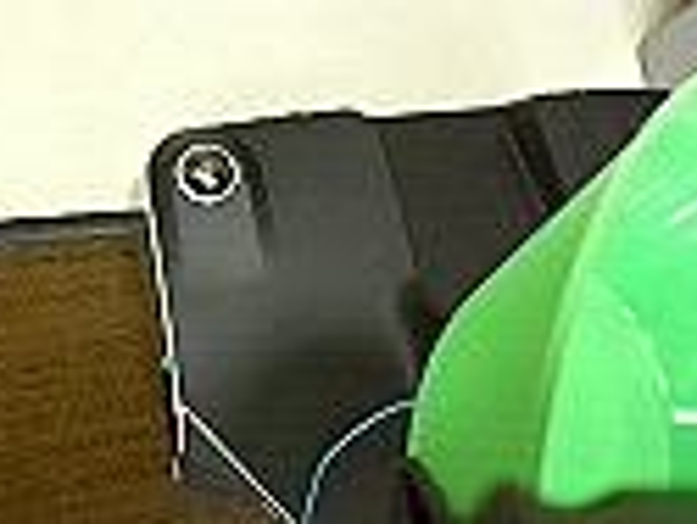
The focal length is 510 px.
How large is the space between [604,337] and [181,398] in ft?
1.021

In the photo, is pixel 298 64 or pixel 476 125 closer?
pixel 476 125

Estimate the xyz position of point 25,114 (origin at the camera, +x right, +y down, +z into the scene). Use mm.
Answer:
(-442, -202, 683)

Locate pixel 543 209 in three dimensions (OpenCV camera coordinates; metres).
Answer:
(0.213, -0.058, 0.556)

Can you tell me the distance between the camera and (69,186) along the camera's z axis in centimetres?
67.8

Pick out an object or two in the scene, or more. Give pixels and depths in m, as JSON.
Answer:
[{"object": "green bowl", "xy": [655, 309], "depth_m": 0.189}]

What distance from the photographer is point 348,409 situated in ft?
1.357

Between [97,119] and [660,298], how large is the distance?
2.397 ft

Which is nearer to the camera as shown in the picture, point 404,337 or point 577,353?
point 577,353

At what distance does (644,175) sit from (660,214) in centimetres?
1.7

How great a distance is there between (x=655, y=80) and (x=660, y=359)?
1.002 metres

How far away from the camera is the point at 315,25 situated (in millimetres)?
824

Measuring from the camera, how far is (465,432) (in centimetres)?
13.1

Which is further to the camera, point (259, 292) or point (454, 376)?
point (259, 292)

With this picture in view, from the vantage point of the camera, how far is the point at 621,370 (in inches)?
7.35

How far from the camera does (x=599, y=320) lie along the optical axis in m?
0.187

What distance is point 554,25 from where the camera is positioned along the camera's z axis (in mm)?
953

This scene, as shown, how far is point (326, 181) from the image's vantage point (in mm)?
474
